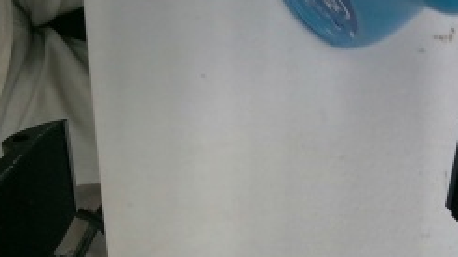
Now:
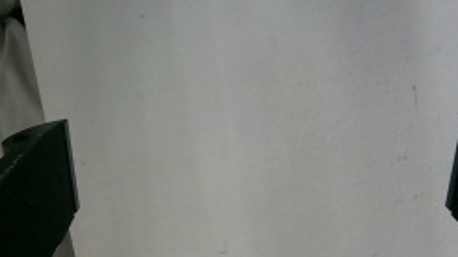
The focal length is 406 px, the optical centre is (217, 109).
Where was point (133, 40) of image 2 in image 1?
[191, 96]
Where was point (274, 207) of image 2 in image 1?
out of view
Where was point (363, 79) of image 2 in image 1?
[401, 160]
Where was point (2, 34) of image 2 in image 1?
[42, 45]
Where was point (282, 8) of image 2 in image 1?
[334, 86]
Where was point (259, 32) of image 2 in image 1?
[311, 105]
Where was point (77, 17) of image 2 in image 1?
[140, 68]
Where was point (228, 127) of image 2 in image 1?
[270, 188]
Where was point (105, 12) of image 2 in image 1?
[167, 66]
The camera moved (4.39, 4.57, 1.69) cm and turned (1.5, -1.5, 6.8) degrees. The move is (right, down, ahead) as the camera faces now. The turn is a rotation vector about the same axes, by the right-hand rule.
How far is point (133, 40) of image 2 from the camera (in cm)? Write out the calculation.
In image 1: (191, 96)
Lens distortion: small
Without the rotation = (191, 96) rotated by (-1.5, 1.5, -6.8) degrees = (201, 109)
Parallax in y = 109 − 40 = 69 px
Pixels from centre = 109 − 109 = 0 px
Depth = (focal length × move down − pixels from centre × move ahead) ÷ parallax = (406 × 4.57 − 0 × 1.69) ÷ 69 = (1855.42 − 0) ÷ 69 = 1855.42 ÷ 69 = 26.9 cm
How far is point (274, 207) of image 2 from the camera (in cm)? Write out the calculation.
In image 1: out of view, so can't triangulate
Estimated depth ≈ 26.3 cm
